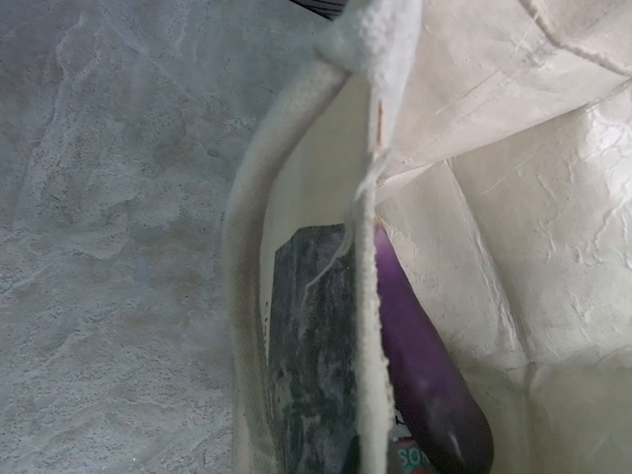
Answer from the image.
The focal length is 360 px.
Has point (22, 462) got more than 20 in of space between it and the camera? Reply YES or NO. NO
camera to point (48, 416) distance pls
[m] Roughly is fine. About 0.27 m.
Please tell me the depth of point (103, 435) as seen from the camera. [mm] It's 272 mm away.
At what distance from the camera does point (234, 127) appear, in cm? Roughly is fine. Roughly 39 cm from the viewpoint.
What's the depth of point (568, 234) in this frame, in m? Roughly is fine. Close to 0.20 m.
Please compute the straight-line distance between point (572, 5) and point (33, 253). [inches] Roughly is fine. Somewhere around 14 in.
